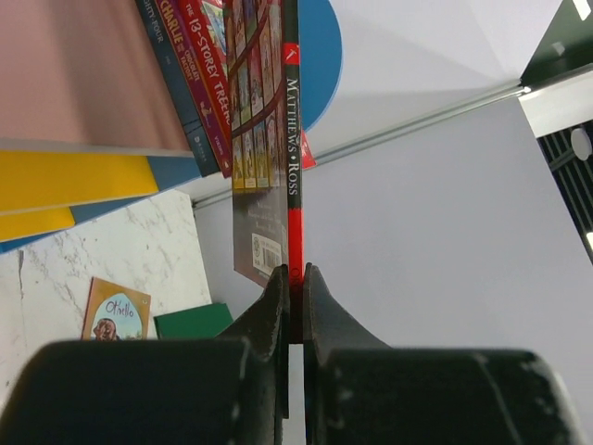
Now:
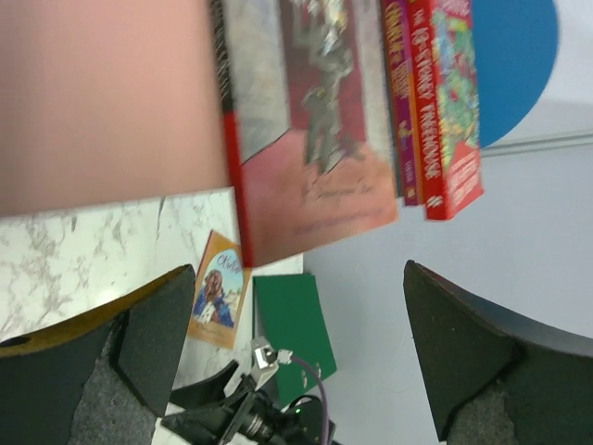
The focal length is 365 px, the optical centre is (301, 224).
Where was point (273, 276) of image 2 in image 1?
[178, 312]
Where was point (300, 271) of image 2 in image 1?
[208, 301]
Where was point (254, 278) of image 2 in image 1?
[155, 318]
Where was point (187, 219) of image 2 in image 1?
[58, 271]
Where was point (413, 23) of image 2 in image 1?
[187, 14]
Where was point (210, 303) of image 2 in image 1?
hidden
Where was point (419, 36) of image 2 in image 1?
[195, 25]
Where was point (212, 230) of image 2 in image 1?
[93, 277]
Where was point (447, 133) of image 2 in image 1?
hidden
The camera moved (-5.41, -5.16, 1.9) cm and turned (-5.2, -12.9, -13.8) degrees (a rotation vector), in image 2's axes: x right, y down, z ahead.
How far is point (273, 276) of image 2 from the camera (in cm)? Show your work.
Match in image 1: (178, 312)
Lens distortion: small
With the camera's turn undone = (178, 312) rotated by (5.2, 12.9, 13.8) degrees = (253, 254)
Parallax in y = 254 - 276 = -22 px
Pixels from centre = 254 - 224 = 30 px
Depth = (focal length * move down - pixels from centre * move ahead) / parallax = (365 * (-5.16) - 30 * 1.9) / (-22) = (-1883.4 - 57) / (-22) = -1940.4 / (-22) = 88.2 cm
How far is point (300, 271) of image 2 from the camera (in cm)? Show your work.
Match in image 1: (208, 301)
Lens distortion: small
With the camera's turn undone = (208, 301) rotated by (5.2, 12.9, 13.8) degrees = (281, 252)
Parallax in x = 281 - 300 = -19 px
Pixels from centre = 281 - 301 = -20 px
Depth = (focal length * move right - pixels from centre * move ahead) / parallax = (365 * (-5.41) - (-20) * 1.9) / (-19) = (-1974.65 - (-38)) / (-19) = -1936.65 / (-19) = 101.9 cm
